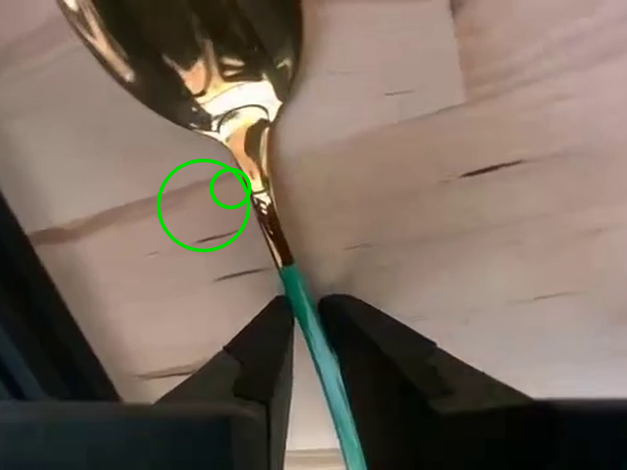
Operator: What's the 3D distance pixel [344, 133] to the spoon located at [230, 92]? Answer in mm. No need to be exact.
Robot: 23 mm.
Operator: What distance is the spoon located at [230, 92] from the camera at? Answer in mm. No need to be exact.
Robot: 78 mm.
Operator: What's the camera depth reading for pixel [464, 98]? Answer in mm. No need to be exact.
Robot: 76 mm.
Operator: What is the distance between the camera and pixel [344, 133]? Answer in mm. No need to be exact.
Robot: 82 mm.
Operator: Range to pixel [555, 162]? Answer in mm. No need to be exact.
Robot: 78 mm.
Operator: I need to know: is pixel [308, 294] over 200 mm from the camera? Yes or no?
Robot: No.
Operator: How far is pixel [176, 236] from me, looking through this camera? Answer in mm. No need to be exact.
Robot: 97 mm.
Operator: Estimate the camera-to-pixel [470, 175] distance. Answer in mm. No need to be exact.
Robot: 81 mm.
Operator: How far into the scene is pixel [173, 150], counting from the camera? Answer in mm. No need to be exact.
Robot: 89 mm.
